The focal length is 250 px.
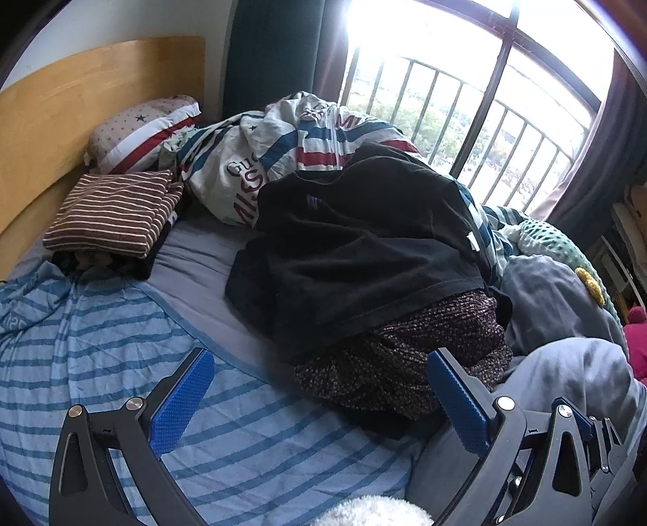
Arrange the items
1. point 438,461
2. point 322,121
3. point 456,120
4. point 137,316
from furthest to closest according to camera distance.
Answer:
point 456,120
point 322,121
point 137,316
point 438,461

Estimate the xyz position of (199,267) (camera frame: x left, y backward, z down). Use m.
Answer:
(0.212, -0.406, -0.019)

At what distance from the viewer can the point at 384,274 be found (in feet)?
0.942

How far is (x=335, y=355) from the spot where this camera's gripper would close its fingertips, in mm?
159

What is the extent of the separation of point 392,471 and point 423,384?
0.441 ft

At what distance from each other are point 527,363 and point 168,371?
440 millimetres

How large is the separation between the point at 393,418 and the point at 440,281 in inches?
7.43

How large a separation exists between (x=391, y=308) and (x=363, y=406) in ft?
0.439

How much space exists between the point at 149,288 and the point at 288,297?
245 millimetres

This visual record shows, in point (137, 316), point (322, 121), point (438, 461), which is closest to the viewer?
point (438, 461)

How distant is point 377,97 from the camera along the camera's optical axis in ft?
2.939

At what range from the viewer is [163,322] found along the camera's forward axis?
32.0 cm

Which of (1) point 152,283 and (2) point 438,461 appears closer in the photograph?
(2) point 438,461

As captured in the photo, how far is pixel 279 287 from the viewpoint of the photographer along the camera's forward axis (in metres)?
0.335

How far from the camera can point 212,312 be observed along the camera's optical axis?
359 mm

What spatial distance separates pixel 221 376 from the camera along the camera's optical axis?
29.6 cm

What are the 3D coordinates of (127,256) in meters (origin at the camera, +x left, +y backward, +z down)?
(0.319, -0.327, -0.037)

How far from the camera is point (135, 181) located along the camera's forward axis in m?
0.342

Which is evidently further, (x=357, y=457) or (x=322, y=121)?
(x=322, y=121)

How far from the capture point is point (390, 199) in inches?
13.51

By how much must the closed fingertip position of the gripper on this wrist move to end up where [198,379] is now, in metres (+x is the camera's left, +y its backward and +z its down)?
(0.054, 0.034, 0.011)

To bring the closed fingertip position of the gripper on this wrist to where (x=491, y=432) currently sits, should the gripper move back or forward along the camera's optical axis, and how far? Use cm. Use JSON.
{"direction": "back", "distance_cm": 7.6}

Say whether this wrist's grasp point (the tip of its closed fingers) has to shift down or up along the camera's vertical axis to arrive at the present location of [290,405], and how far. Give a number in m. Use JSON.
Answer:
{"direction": "down", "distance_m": 0.127}

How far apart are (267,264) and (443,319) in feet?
0.879

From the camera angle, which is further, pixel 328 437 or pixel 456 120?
pixel 456 120

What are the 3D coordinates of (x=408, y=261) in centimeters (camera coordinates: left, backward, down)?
(-10.4, -28.0, -2.0)

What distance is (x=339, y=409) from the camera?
292 mm
